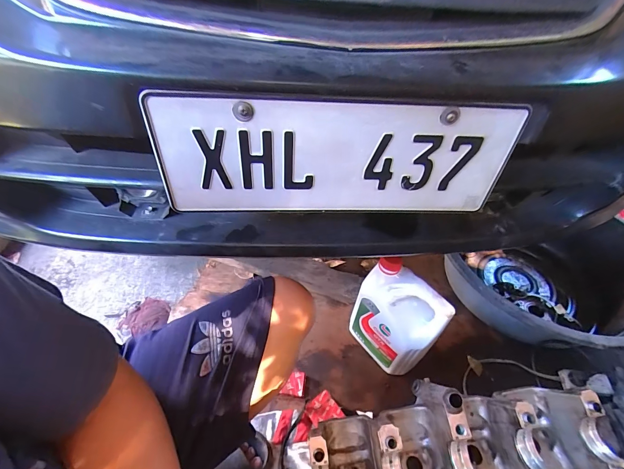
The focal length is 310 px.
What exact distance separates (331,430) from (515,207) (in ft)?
1.500

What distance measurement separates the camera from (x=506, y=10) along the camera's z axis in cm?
31.9

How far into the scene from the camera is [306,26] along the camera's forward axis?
0.314m

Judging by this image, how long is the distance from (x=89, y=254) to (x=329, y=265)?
74.7 cm

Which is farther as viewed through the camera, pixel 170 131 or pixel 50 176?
pixel 50 176

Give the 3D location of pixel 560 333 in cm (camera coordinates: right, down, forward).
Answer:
(51.6, 20.5, 63.9)

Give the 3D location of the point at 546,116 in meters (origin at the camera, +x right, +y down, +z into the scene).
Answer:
(0.246, -0.124, 0.322)

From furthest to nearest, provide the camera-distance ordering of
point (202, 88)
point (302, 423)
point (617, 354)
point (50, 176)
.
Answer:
point (617, 354) → point (302, 423) → point (50, 176) → point (202, 88)

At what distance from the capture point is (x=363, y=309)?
702mm

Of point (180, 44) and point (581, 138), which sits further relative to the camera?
point (581, 138)

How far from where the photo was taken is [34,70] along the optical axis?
27.0cm

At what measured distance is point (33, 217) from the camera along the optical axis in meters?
0.424

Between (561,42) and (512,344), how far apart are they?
0.727 m

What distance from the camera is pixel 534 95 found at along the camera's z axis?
0.994 feet

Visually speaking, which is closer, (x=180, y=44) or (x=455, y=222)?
(x=180, y=44)

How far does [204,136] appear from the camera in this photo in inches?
12.10

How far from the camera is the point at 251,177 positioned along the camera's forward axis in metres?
0.347

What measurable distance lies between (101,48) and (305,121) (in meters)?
0.210

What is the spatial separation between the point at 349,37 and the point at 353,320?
2.001 ft

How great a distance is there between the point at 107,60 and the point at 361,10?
0.257 m

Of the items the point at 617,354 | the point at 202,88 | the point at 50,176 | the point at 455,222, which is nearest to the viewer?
the point at 202,88

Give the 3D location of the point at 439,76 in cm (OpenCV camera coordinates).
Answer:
(12.4, -15.4, 29.9)

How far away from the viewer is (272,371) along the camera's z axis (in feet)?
1.350
